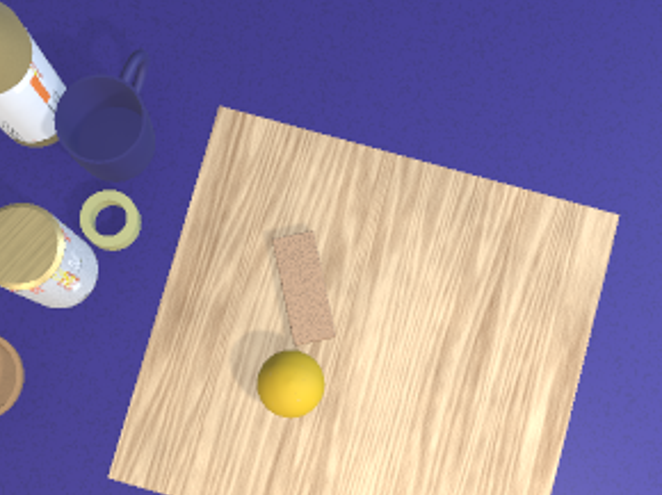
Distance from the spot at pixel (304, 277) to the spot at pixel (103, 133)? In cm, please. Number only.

22

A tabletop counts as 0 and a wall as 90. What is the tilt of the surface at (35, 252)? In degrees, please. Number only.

0

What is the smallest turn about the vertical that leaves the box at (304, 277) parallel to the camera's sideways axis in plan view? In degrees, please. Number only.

78

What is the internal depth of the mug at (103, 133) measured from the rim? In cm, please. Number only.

6

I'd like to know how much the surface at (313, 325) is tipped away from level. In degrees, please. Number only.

1

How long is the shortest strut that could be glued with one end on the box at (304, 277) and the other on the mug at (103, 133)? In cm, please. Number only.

13

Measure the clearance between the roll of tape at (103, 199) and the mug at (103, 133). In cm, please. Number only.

1

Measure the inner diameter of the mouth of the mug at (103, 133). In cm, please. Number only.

7

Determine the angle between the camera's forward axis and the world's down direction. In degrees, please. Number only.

11

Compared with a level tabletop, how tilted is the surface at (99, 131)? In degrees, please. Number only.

1

